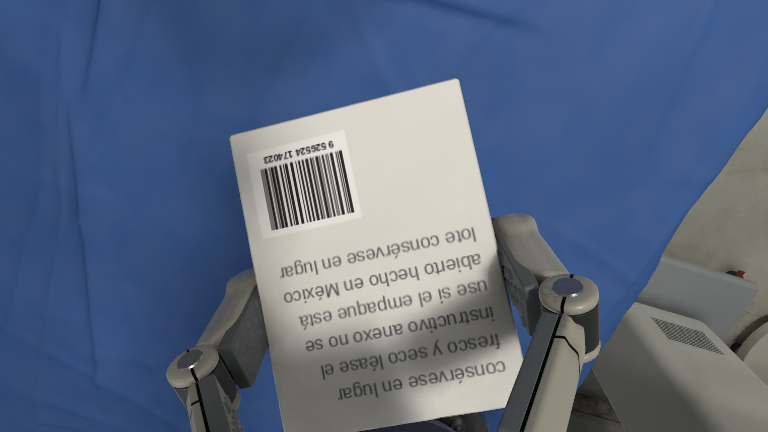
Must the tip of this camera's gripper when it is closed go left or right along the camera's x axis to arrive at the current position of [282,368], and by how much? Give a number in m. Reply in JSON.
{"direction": "left", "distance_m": 0.028}

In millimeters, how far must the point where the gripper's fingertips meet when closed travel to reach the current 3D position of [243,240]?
368

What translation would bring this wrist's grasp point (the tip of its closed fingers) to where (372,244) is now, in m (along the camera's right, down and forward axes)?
(-0.002, -0.011, -0.008)

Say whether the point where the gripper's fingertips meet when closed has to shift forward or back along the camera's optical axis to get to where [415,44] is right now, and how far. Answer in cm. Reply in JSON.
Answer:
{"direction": "forward", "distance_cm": 24.9}

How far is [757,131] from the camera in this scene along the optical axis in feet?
3.851

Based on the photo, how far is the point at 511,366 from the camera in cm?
11.3

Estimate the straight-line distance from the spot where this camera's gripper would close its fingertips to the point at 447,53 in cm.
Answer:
30.3

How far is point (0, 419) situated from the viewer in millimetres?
596

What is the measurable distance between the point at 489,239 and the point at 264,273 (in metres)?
0.064

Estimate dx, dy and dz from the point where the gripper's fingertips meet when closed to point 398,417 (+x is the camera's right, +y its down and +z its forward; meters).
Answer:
(0.005, 0.036, -0.012)

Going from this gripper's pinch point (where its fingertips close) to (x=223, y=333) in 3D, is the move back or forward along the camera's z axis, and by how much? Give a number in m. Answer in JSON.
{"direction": "back", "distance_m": 0.018}

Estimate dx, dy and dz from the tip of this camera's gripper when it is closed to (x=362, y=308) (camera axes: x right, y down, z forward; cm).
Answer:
(-0.5, 0.7, -0.9)

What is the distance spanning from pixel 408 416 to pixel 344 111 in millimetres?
86

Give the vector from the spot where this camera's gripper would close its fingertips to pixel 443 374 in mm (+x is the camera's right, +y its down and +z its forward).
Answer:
(17, 24, -13)

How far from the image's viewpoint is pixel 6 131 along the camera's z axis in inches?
16.91

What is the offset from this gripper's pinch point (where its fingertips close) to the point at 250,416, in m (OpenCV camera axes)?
(-0.175, 0.245, 0.438)

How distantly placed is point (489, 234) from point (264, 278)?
0.212 ft

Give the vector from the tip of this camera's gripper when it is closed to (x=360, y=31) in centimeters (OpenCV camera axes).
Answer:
(-1.9, -17.9, 24.6)

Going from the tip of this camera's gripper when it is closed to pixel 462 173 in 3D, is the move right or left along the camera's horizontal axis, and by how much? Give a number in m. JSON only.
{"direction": "right", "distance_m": 0.023}

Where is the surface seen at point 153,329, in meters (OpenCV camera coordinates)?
(-0.279, 0.137, 0.520)
